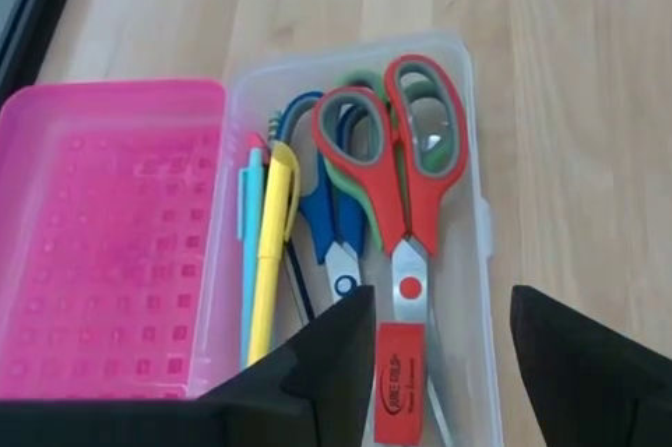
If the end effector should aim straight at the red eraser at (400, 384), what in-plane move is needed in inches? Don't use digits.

Left by zero inches and down by three inches.

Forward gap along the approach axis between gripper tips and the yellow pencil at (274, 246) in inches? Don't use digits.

Four inches.

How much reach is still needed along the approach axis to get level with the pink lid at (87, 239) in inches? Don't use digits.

Six inches.

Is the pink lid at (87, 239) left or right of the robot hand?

Left.

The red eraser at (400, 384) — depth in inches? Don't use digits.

Seven inches.

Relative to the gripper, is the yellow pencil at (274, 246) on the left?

Yes.

